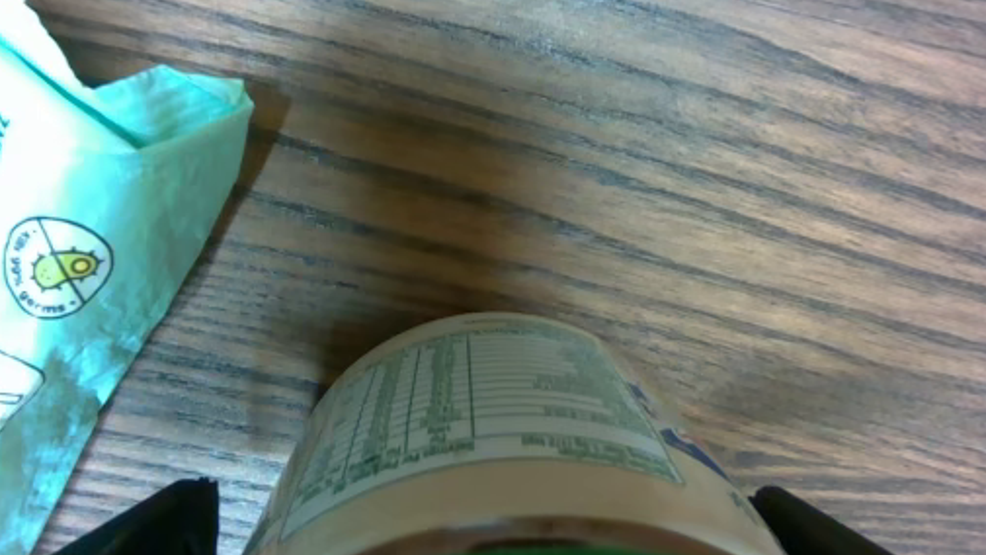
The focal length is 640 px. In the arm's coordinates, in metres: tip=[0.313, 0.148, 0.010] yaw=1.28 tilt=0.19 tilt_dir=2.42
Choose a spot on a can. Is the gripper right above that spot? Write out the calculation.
Can: pixel (500, 462)
Spot straight below the gripper: (476, 457)
Offset right in the image ≈ 0.000 m
Offset up in the image ≈ 0.025 m
Image right, in the arm's axes = (cos(yaw), sin(yaw)) = (cos(1.28), sin(1.28)) = (0.287, 0.958)
Image up, in the arm's axes = (-sin(yaw), cos(yaw)) = (-0.958, 0.287)
Move = offset right × image right + offset up × image up = 0.000 × (0.287, 0.958) + 0.025 × (-0.958, 0.287) = (-0.024, 0.007) m
New position = tip + move = (0.313, 0.148) + (-0.024, 0.007) = (0.289, 0.155) m
Distance to move = √((-0.024)² + 0.007²) = 0.025 m
Lined up (within 0.02 m)? 0.025 ≥ 0.02, so no
